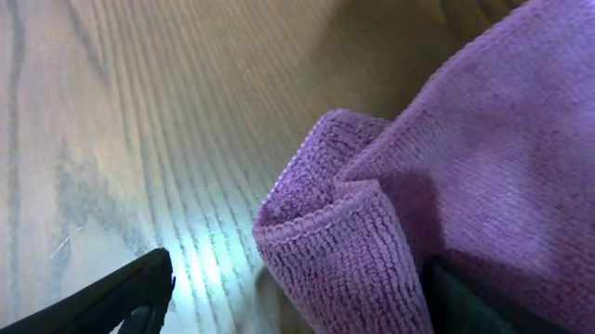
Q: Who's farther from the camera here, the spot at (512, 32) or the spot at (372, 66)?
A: spot at (372, 66)
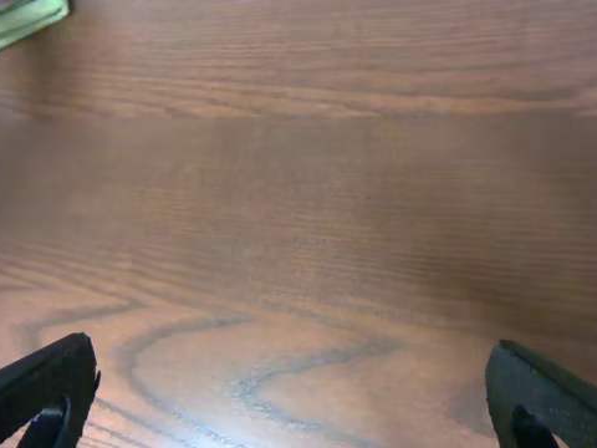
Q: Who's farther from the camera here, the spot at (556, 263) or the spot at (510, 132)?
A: spot at (510, 132)
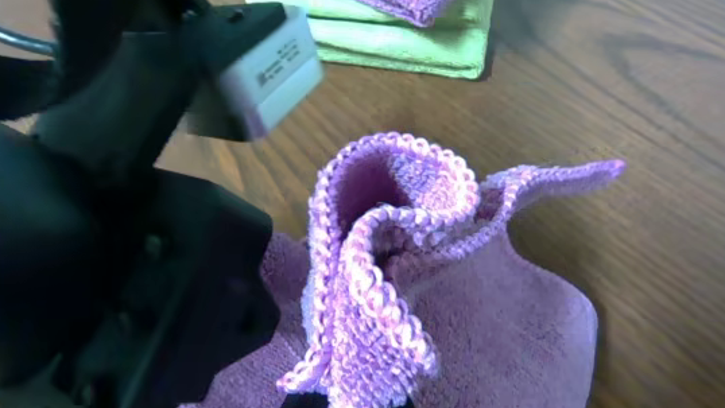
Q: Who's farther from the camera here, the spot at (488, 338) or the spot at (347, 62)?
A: spot at (347, 62)
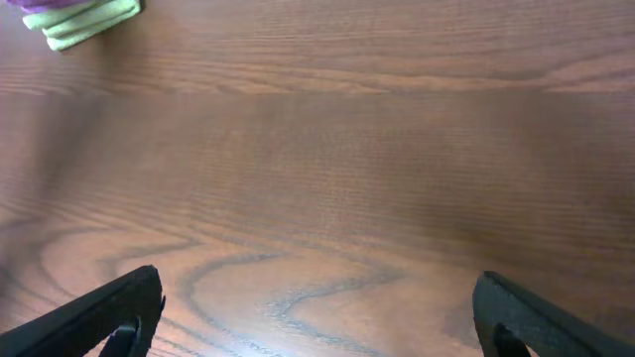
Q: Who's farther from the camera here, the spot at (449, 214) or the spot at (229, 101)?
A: spot at (229, 101)
